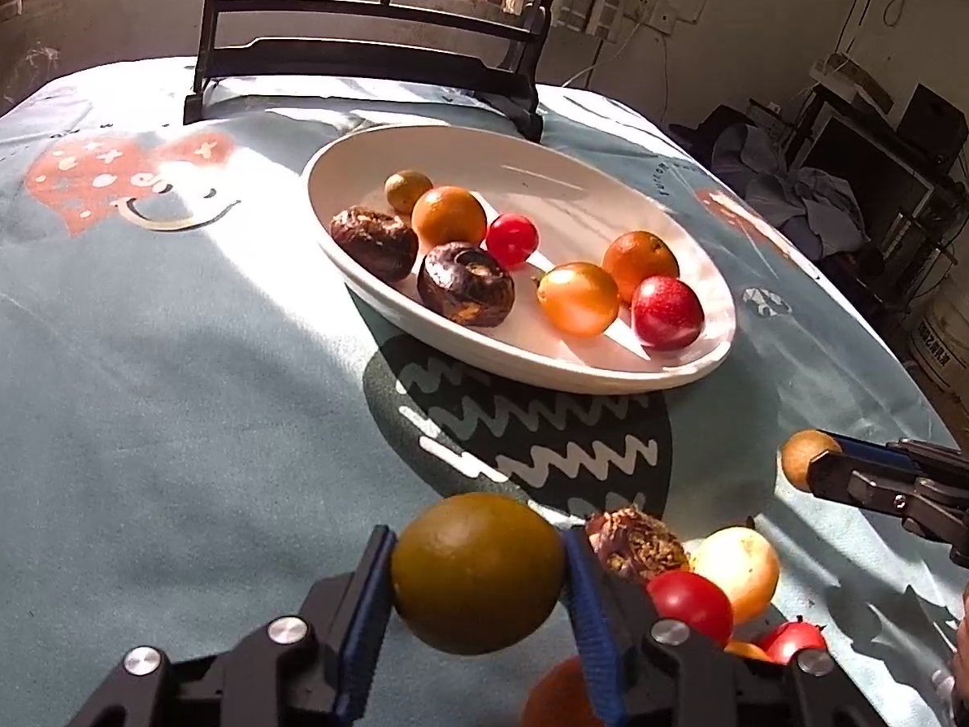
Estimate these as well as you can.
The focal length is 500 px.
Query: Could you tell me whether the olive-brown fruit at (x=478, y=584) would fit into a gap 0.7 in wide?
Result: No.
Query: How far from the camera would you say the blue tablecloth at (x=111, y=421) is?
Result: 5.8 in.
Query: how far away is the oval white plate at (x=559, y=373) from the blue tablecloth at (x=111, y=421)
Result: 6.6 in.
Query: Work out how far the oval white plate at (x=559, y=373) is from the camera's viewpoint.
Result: 7.2 in.
